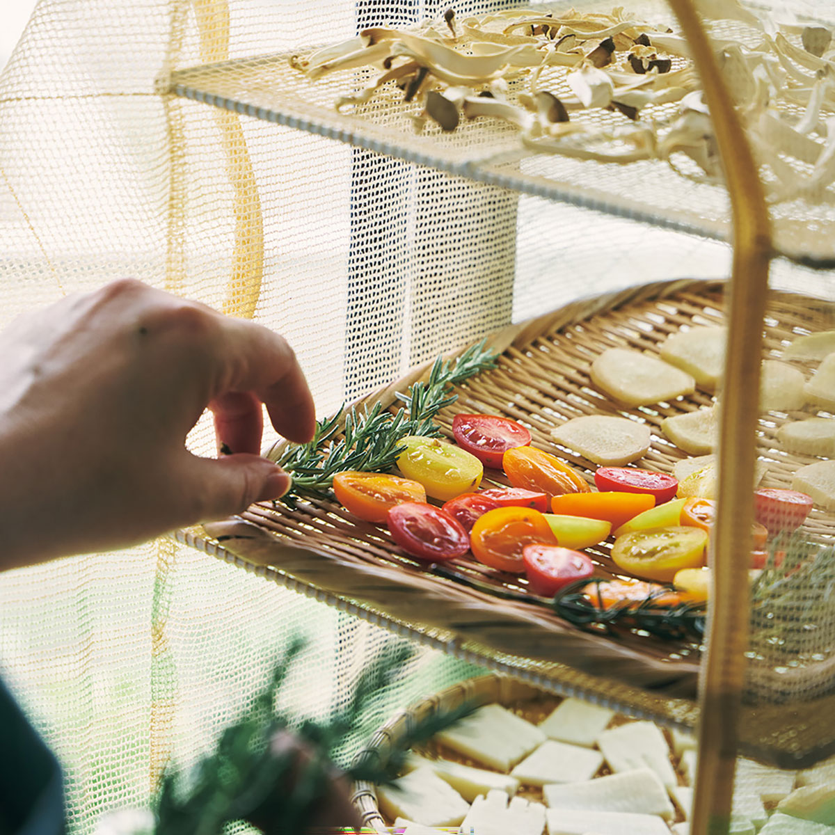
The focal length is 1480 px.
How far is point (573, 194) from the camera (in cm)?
40.0
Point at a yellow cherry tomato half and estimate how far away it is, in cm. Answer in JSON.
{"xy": [659, 552], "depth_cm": 48.9}
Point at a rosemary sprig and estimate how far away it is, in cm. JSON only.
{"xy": [378, 428], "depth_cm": 56.3}
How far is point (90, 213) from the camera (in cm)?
53.8
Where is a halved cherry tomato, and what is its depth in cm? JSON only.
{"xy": [630, 593], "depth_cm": 46.2}
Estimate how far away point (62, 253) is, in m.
0.54
